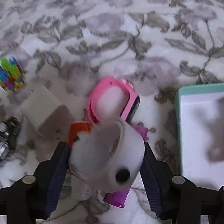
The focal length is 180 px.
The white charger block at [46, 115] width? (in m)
0.052
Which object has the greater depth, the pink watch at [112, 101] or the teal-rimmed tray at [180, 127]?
pink watch
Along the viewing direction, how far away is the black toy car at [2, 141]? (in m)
0.174
